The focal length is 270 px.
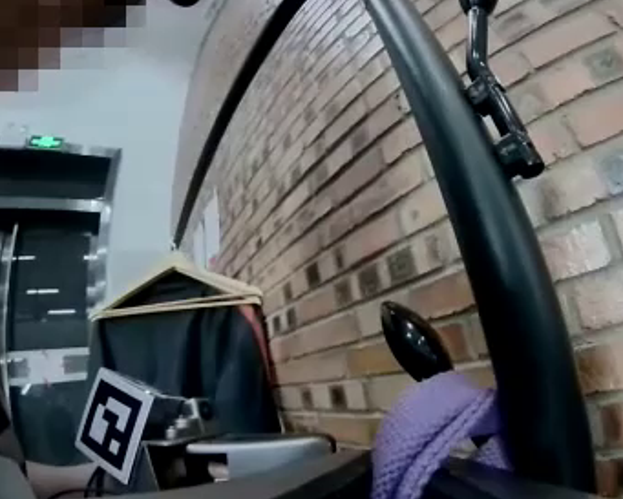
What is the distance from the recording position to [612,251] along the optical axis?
0.534 feet

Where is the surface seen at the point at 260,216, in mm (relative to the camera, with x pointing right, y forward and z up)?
(-145, 814, 93)

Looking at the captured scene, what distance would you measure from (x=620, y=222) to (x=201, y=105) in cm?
237.7

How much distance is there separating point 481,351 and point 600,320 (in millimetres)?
138

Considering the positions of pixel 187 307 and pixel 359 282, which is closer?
pixel 359 282

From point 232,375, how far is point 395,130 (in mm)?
609

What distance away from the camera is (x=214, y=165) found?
1.331 meters

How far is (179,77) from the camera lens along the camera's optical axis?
3.198 meters

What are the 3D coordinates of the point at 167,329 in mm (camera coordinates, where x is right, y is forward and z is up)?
(-374, 684, -189)

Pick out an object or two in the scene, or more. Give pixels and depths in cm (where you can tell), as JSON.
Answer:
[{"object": "black knobbed hook", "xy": [415, 342], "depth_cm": 10.8}, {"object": "wooden hanger", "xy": [179, 276]}]

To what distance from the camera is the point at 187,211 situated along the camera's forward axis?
2.266 feet

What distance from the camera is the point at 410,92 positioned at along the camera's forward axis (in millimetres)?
114

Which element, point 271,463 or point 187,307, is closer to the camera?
point 271,463

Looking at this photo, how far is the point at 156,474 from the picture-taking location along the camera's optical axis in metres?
0.159

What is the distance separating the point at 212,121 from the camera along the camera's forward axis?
61.10 inches

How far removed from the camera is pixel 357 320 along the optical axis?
0.446m

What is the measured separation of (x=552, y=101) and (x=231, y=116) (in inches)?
18.13

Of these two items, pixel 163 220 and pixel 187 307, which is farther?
pixel 163 220
